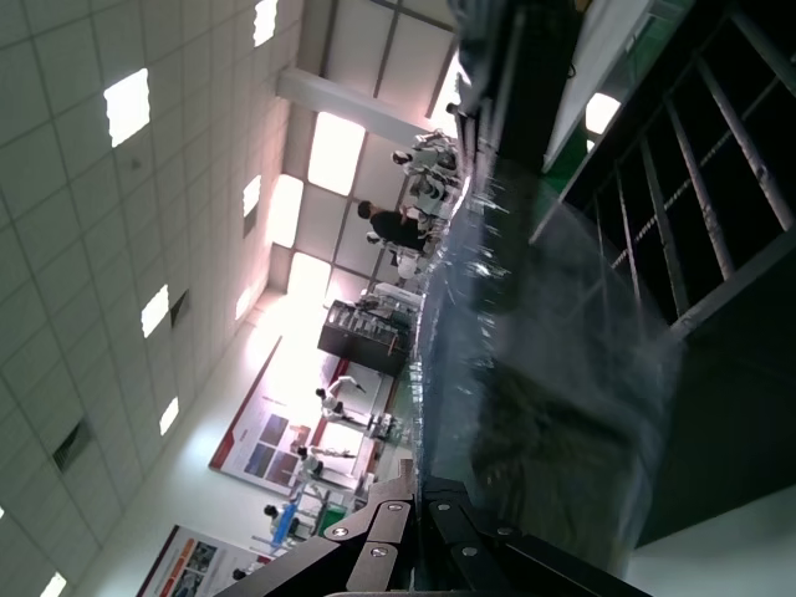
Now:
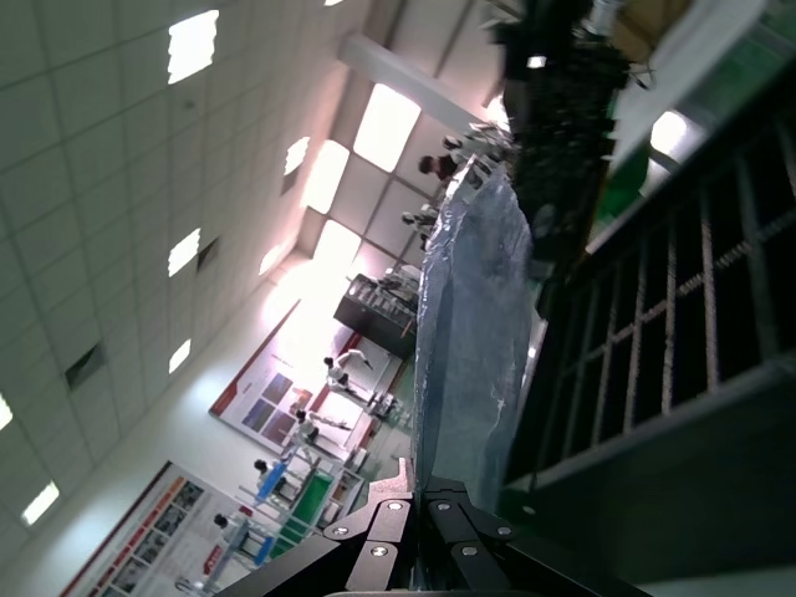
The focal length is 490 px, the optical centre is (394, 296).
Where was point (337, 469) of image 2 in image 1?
[348, 499]
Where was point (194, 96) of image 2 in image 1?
[139, 155]
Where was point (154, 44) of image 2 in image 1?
[91, 110]
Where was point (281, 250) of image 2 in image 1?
[254, 291]
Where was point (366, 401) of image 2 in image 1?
[365, 425]
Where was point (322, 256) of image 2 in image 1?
[296, 290]
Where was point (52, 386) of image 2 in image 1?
[42, 471]
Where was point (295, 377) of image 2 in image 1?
[290, 415]
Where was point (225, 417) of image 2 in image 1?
[226, 468]
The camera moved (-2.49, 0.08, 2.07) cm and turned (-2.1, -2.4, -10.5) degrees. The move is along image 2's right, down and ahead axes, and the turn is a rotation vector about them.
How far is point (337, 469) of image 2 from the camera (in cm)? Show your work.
Same point in image 1: (348, 499)
Lens distortion: small
With the camera's turn undone = (348, 499) rotated by (2.1, 2.4, 10.5) degrees = (335, 468)
Shift in x = 335 - 337 = -2 px, too small to triangulate
Depth by eye ≈ 733.7 cm
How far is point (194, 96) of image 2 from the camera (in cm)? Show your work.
Same point in image 1: (139, 155)
Lens distortion: small
With the camera's turn undone = (139, 155) rotated by (2.1, 2.4, 10.5) degrees = (192, 96)
Shift in x = 192 - 194 = -2 px, too small to triangulate
Depth by eye ≈ 468.2 cm
